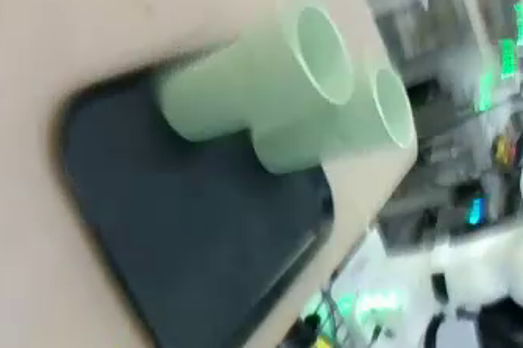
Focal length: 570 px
Measured end to end, the cup at (286,71) is approximately 7.0 in.
Of the black tray and the cup at (286,71), the more remote from the camera is the black tray.
